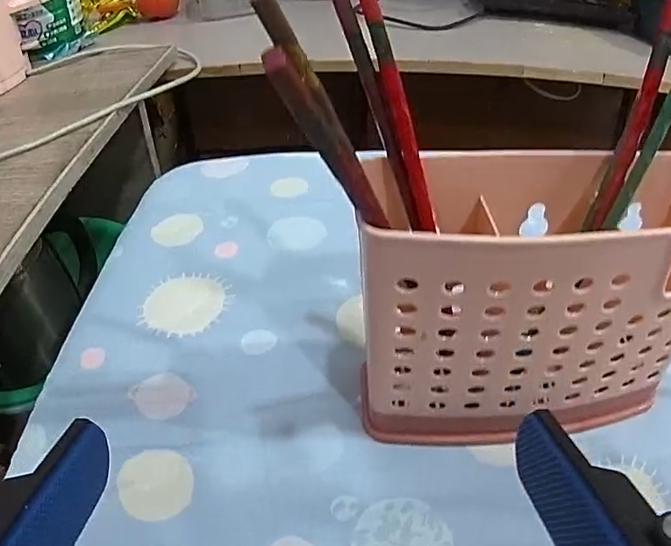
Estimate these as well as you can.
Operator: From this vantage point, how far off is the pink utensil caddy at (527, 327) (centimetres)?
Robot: Roughly 22.9cm.
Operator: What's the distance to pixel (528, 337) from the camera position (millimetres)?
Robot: 234mm or so.
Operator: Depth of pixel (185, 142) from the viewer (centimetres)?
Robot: Estimated at 85.3cm.
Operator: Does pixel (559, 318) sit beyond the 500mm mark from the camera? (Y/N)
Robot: N
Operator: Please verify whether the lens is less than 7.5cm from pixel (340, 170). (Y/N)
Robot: N
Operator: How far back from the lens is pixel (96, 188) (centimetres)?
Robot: About 72.2cm.
